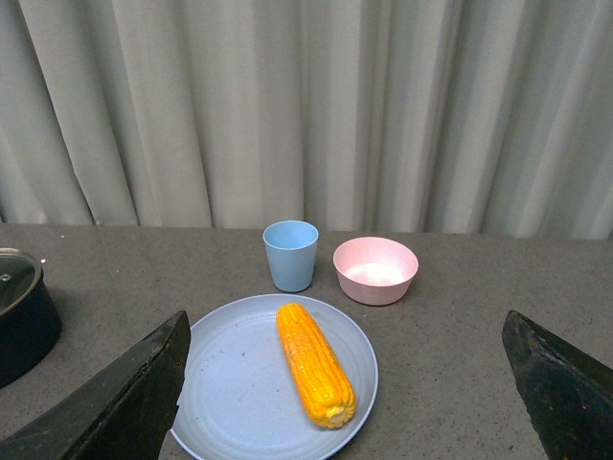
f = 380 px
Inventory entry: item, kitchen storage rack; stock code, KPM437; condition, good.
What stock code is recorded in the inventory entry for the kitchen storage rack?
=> KPM437
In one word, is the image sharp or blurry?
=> Sharp
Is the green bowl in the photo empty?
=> The bowl is pink, and it appears empty.
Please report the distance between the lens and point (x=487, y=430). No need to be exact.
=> Around 367 mm.
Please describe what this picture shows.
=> An ear of corn lies on a pale plate on a dark grey surface, with a blue cup, a pink bowl and a partly visible black pot nearby, and a light grey curtain behind.
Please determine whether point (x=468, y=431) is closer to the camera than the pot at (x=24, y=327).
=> Yes.
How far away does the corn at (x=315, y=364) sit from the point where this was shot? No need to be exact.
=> Around 380 mm.
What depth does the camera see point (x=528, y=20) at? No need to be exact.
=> Around 526 mm.
